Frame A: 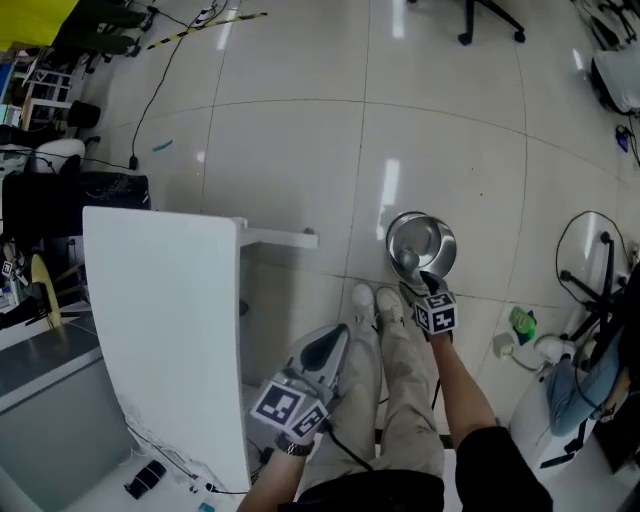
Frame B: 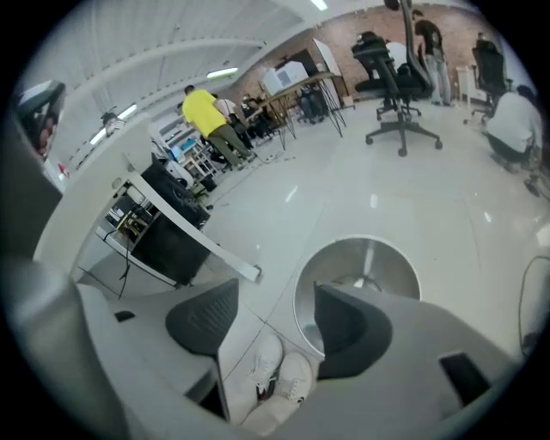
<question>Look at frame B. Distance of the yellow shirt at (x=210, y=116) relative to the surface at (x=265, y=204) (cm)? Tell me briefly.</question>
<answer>Close to 190 centimetres.</answer>
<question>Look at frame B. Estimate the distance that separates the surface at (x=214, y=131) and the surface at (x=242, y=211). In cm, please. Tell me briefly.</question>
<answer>Roughly 169 centimetres in a straight line.</answer>
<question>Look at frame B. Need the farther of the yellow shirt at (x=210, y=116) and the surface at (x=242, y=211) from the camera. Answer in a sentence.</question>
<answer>My answer is the yellow shirt at (x=210, y=116).</answer>
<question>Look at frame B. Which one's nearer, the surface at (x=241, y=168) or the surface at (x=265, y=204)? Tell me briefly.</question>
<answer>The surface at (x=265, y=204), I think.</answer>
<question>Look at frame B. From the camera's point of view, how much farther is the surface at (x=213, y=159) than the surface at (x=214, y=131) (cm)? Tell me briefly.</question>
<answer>Just about 109 centimetres.</answer>
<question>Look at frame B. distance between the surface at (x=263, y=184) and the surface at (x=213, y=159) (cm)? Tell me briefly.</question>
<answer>Estimated: 236 centimetres.</answer>
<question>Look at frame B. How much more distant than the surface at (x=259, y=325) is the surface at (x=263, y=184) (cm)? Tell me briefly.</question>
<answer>Roughly 92 centimetres farther from the camera.</answer>
